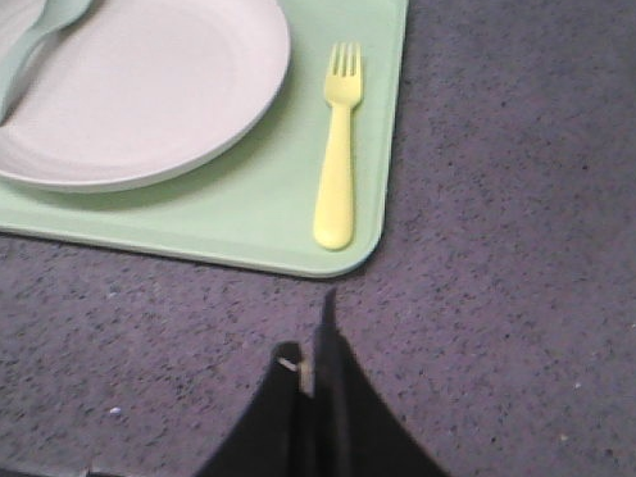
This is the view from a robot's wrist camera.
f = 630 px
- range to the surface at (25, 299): 0.326 m
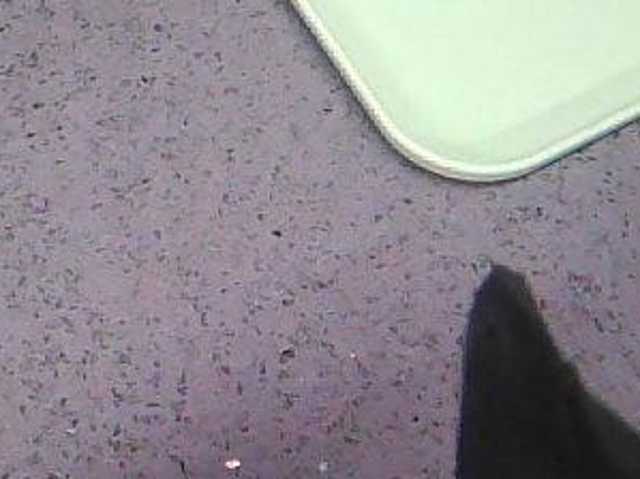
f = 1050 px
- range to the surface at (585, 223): 0.325 m
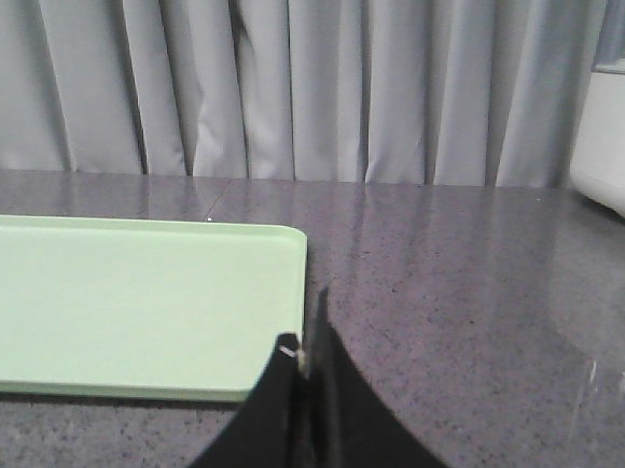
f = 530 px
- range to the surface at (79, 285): 0.405 m
